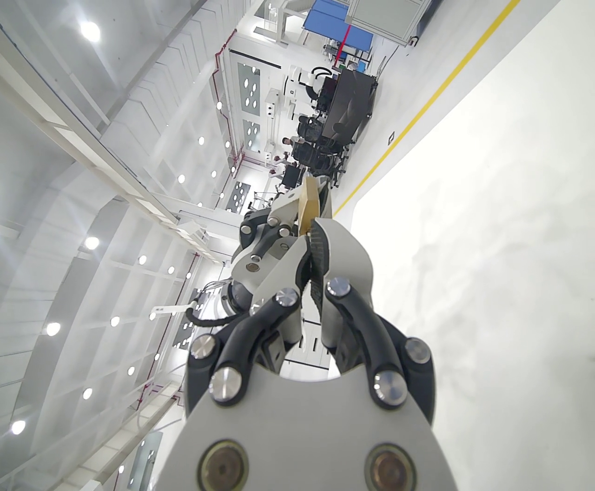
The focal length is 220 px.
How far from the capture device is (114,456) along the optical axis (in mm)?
3748

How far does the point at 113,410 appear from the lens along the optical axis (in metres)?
4.065

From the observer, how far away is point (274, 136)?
6.818 m

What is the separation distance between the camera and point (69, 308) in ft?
9.595

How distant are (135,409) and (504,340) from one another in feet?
24.146

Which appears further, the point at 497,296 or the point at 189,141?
the point at 189,141

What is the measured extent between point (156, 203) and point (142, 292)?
6.732 feet

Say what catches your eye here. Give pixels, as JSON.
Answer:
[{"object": "padlock", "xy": [308, 202]}, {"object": "key", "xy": [303, 229]}]

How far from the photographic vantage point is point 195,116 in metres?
5.387

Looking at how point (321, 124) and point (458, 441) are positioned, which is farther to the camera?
point (321, 124)

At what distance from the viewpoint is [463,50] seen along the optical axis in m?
1.446

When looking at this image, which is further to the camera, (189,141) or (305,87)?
(189,141)

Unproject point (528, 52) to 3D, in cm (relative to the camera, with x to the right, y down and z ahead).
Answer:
(25.4, -19.7, 21.4)

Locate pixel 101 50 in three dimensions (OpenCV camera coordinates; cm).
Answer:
(-296.2, -272.3, 297.8)

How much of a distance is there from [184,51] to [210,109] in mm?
1741

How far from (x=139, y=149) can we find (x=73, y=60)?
145.7cm

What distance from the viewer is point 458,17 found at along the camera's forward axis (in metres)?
1.587

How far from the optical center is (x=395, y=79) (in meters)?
2.745
